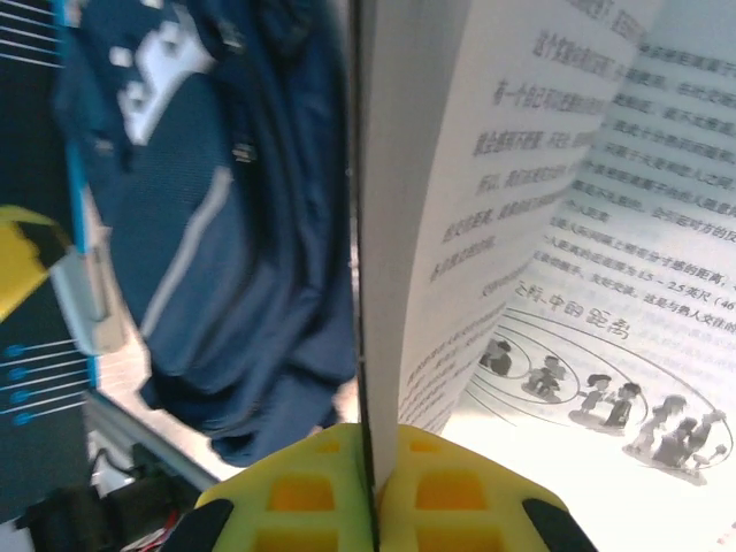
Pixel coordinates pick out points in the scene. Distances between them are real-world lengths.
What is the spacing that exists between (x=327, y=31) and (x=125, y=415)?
59.3 cm

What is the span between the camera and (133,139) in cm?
37.0

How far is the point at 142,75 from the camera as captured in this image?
1.165 ft

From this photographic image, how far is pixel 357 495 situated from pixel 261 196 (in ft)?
0.721

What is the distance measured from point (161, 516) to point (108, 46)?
0.491m

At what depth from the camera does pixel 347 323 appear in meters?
0.275

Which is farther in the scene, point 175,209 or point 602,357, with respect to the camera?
point 175,209

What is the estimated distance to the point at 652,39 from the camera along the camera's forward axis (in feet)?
0.567

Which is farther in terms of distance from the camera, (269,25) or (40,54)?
(40,54)

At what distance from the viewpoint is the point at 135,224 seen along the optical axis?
1.267ft

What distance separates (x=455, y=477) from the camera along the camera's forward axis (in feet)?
0.232

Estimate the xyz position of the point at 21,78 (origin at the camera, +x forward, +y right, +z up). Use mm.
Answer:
(641, -501, 290)

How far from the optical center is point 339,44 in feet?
0.858

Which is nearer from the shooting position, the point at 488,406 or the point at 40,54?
the point at 488,406

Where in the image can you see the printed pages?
[552,207]

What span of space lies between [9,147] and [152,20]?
18.43 inches

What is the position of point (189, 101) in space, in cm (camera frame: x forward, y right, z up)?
(30.3, -12.2, 12.1)

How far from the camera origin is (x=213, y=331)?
12.39 inches
